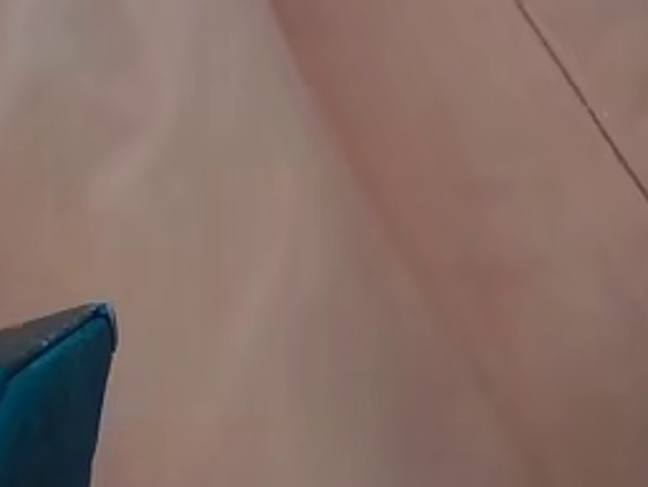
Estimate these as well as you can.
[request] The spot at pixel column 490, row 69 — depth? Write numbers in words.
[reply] Seventeen centimetres.
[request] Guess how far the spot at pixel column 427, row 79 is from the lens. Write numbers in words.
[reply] Seventeen centimetres.
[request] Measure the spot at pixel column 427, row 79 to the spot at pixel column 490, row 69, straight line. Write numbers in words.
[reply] One centimetre.
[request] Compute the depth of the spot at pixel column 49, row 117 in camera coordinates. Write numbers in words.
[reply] Seventeen centimetres.
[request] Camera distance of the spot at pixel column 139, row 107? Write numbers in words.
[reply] Seventeen centimetres.
